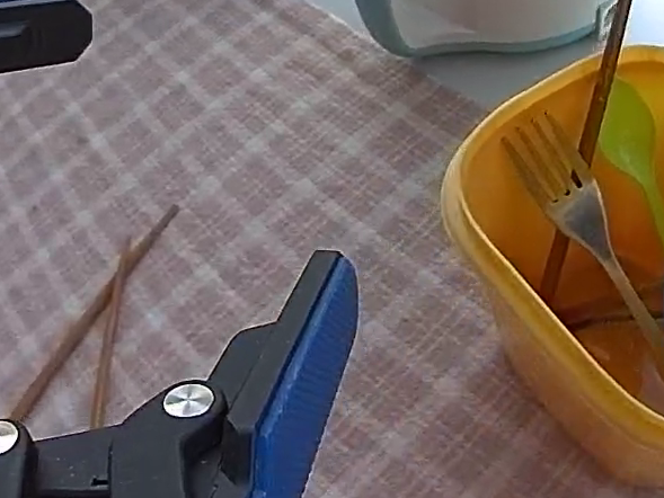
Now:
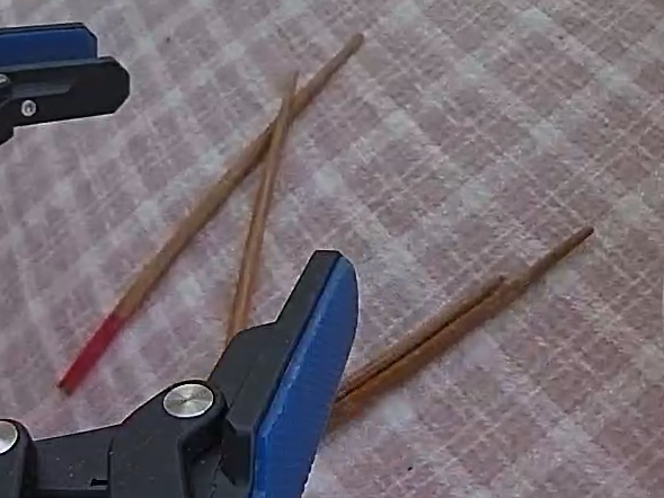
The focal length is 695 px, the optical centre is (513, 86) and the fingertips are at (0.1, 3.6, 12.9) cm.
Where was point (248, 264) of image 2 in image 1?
[102, 384]
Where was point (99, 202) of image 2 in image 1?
out of view
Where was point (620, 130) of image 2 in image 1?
[366, 271]
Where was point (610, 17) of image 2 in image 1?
[361, 182]
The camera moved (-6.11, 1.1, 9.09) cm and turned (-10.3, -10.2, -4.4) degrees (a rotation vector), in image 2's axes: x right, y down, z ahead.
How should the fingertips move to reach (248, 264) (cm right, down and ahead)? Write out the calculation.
Same point in image 1: (102, 384)
Lens distortion: too large to triangulate
Depth by eye ≈ 26.3 cm
Right of the camera ≈ -10.8 cm
Down from the camera ≈ 7.3 cm
From the fingertips = (right, down, depth) - fingertips = (-10.8, 7.3, 26.3) - (0.1, 3.6, 12.9) = (-10.9, 3.7, 13.4) cm
Between the fingers? no
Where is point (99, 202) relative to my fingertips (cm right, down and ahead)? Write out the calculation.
Same point in image 1: out of view, so can't triangulate
Depth by eye ≈ 29.3 cm
Right of the camera ≈ -20.2 cm
Down from the camera ≈ 5.7 cm
From the fingertips = (right, down, depth) - fingertips = (-20.2, 5.7, 29.3) - (0.1, 3.6, 12.9) = (-20.3, 2.1, 16.4) cm
Between the fingers? no
